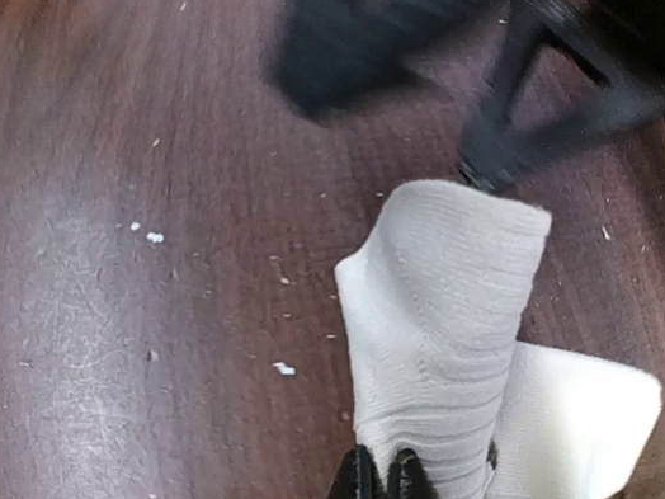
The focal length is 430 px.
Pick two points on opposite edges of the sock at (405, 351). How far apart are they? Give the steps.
Real size ≈ 3.7 cm
Opposite edges: (348, 338), (506, 375)
Size in the image = √((506 − 348)² + (375 − 338)²) = 162 px
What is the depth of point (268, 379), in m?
0.103
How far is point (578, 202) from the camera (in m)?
0.159
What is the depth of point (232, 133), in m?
0.129
